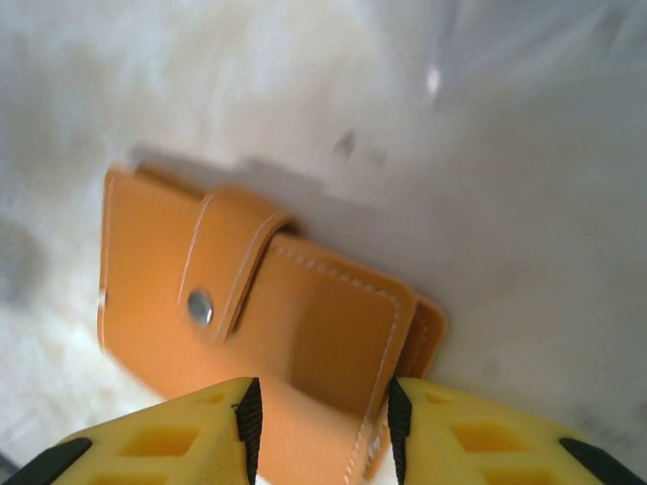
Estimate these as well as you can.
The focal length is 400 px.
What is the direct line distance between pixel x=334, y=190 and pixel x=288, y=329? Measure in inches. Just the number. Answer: 1.4
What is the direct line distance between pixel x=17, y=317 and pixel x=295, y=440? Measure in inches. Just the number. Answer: 7.4
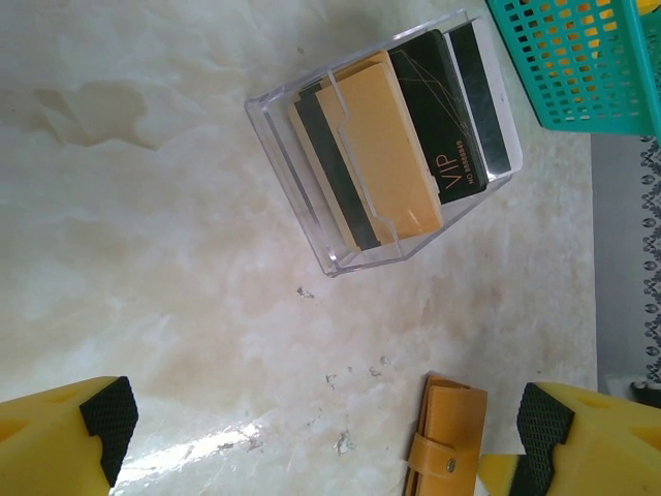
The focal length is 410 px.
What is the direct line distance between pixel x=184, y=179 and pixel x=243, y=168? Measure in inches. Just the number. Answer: 1.2
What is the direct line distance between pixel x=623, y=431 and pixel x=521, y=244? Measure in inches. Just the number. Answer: 14.3
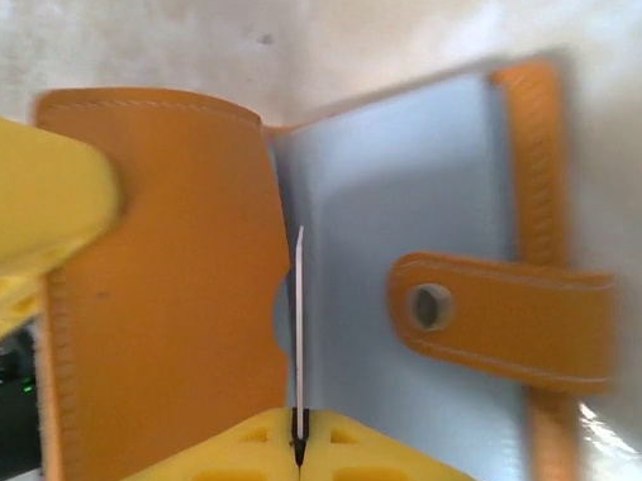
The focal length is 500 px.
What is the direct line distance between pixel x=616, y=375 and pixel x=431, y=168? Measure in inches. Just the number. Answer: 2.2
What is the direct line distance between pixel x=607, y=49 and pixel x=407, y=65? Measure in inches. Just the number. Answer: 1.7
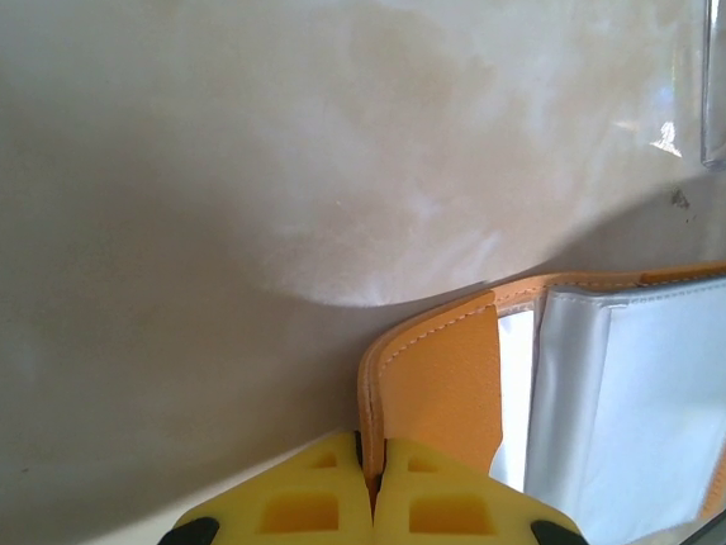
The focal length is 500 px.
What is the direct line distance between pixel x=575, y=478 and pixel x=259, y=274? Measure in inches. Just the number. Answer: 4.1
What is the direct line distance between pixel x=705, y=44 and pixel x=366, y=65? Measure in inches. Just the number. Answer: 4.0
